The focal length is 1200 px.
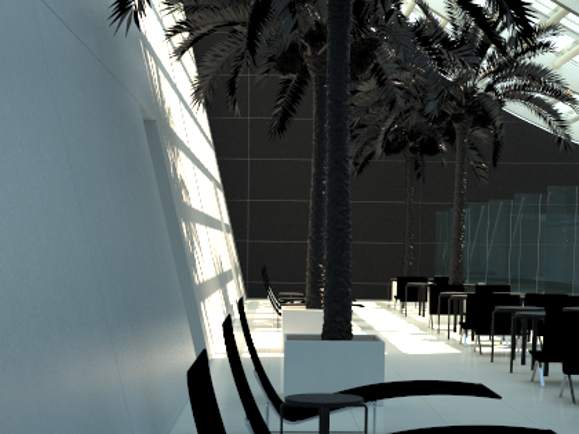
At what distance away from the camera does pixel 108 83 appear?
37.8 feet

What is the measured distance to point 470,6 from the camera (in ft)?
44.4

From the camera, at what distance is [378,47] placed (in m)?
18.4

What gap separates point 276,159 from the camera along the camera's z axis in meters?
37.2

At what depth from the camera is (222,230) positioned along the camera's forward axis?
2992 centimetres

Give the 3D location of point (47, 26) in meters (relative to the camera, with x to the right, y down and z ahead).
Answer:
(-1.64, -1.27, 8.52)

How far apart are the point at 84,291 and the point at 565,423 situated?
17.1 ft

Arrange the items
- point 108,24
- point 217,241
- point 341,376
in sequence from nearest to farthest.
1. point 341,376
2. point 108,24
3. point 217,241

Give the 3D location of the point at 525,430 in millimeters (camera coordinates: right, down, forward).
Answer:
(1462, 1310, 7300)

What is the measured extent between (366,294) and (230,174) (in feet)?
18.0

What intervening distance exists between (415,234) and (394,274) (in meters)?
1.37

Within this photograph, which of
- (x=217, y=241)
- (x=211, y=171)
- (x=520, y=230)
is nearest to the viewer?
(x=520, y=230)

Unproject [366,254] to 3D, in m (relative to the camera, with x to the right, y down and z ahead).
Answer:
(2.34, 1.15, 37.10)

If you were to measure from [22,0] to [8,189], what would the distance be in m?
2.15

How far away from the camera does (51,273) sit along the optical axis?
652 cm

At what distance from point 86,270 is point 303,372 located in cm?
456

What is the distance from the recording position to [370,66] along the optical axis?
1974 centimetres

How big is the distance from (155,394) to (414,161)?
2498cm

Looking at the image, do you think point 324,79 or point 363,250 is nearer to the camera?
point 324,79

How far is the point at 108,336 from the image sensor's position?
794 centimetres

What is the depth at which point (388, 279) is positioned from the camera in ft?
122

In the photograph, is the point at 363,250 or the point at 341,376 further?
the point at 363,250

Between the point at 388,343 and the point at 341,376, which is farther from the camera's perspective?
the point at 388,343
